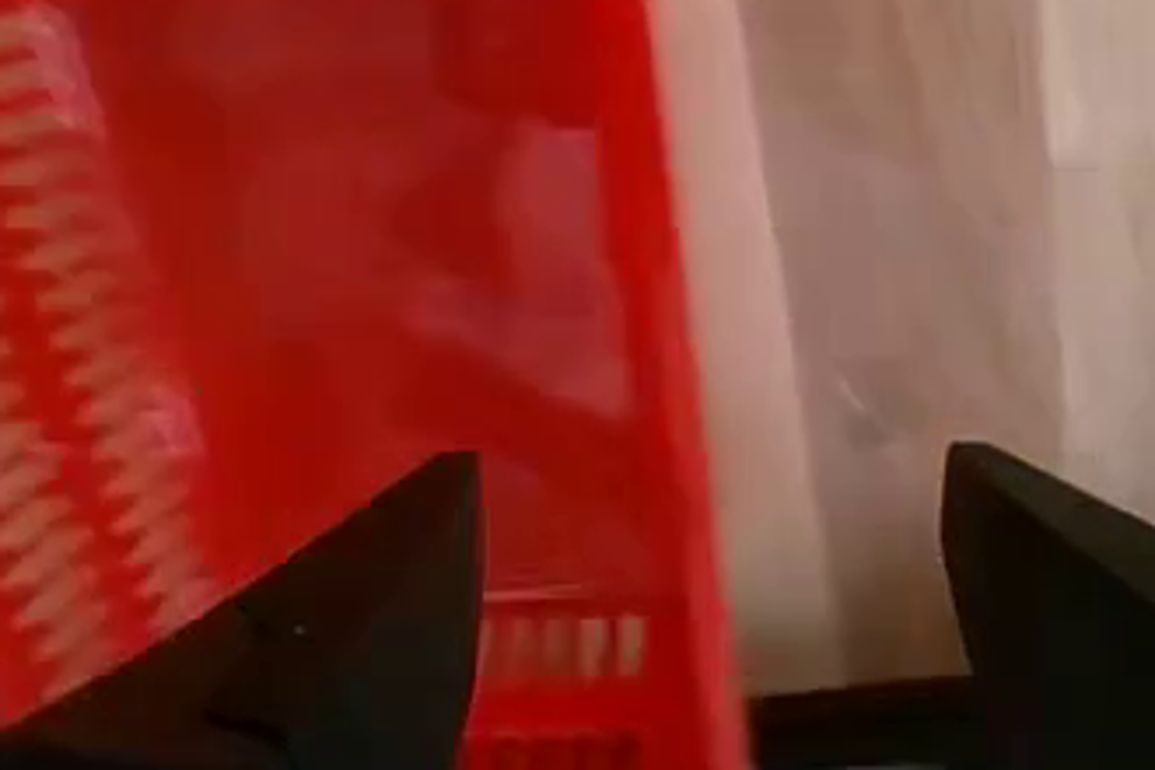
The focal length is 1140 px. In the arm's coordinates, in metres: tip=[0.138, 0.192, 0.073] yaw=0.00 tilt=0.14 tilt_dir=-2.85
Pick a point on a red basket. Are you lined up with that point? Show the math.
Red basket: at (180, 127)
Going straight down, the gripper lands at: (750, 210)
Error right in the image ≈ -0.094 m
Error up in the image ≈ 0.013 m
Image right, in the arm's axes = (cos(yaw), sin(yaw)) = (cos(0.00), sin(0.00)) = (1.000, 0.000)
Image up, in the arm's axes = (-sin(yaw), cos(yaw)) = (0.000, 1.000)
Move = error right × image right + error up × image up = -0.094 × (1.000, 0.000) + 0.013 × (0.000, 1.000) = (-0.094, 0.013) m
Target = tip + move = (0.138, 0.192) + (-0.094, 0.013) = (0.044, 0.205) m
Distance to move = √((-0.094)² + 0.013²) = 0.095 m
Lined up (within 0.02 m)? 0.095 ≥ 0.02, so no
